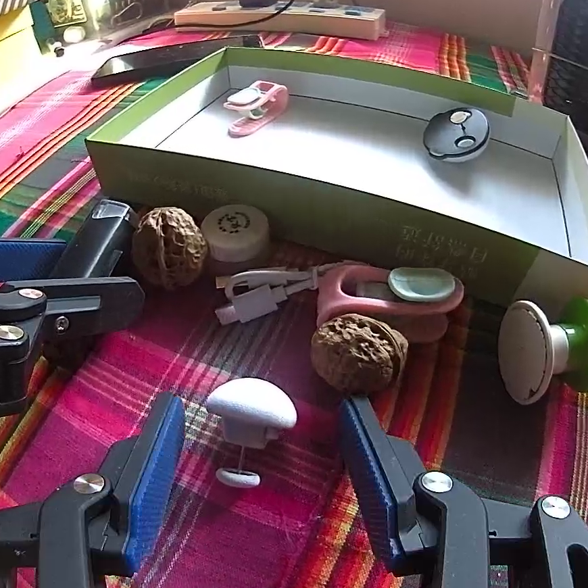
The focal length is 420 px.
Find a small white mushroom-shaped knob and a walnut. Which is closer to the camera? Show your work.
Small white mushroom-shaped knob: pixel (255, 411), depth ≈ 10.7 cm
Walnut: pixel (168, 243), depth ≈ 14.4 cm
Compare the depths: 10.7 < 14.4
Closer to the camera: small white mushroom-shaped knob
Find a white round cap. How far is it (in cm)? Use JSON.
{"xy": [236, 231], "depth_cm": 15.7}
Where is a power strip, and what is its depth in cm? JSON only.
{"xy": [360, 23], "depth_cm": 36.4}
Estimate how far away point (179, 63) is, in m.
0.318
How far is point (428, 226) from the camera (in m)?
0.135
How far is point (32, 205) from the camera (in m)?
0.217
